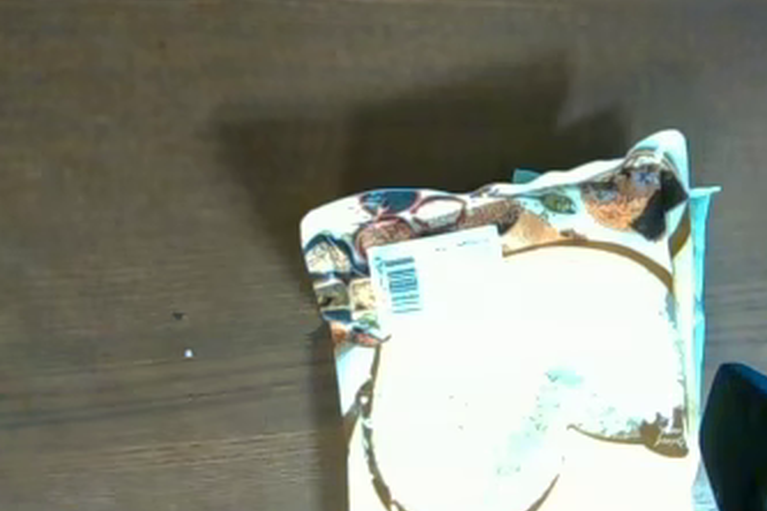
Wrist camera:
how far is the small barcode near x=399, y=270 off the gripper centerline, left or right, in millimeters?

24 millimeters to the right

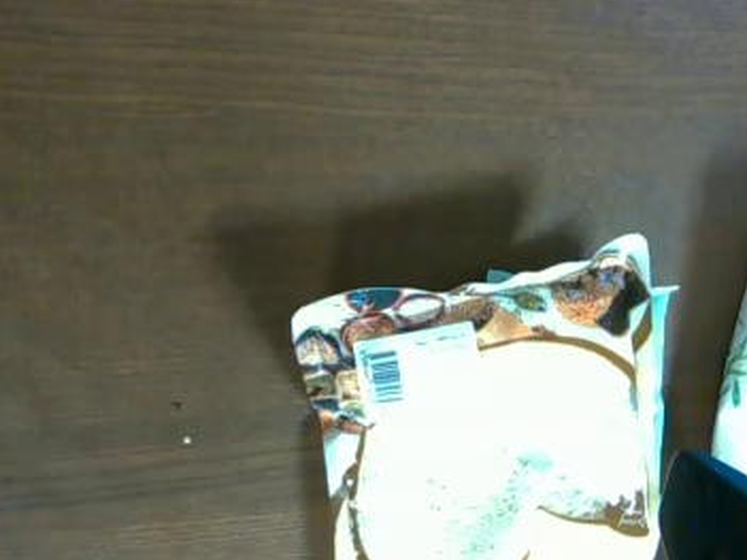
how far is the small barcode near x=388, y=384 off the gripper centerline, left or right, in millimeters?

27 millimeters to the right

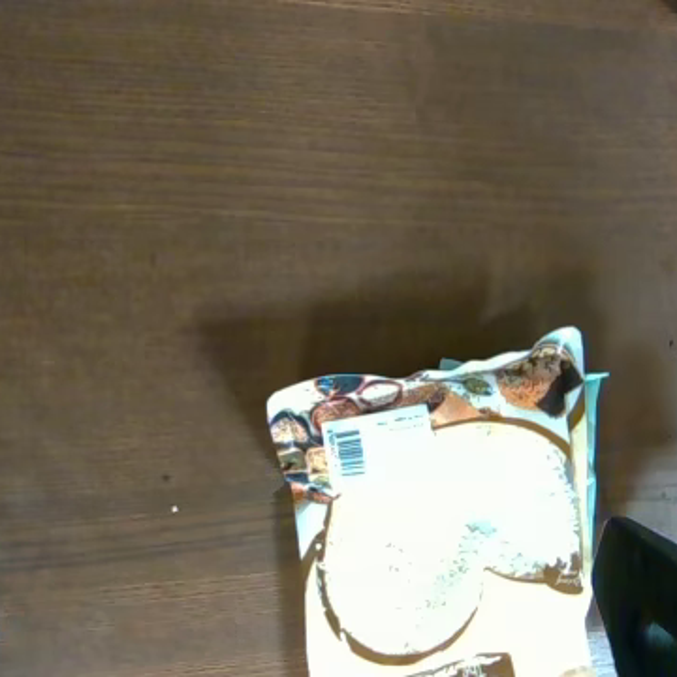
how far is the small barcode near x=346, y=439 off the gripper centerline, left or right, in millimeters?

23 millimeters to the right

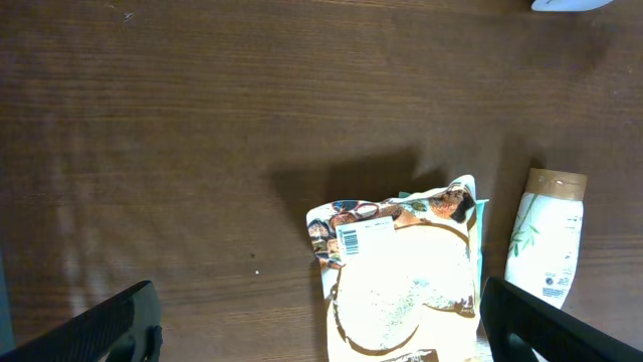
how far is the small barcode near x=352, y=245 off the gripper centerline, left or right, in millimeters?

27 millimeters to the right

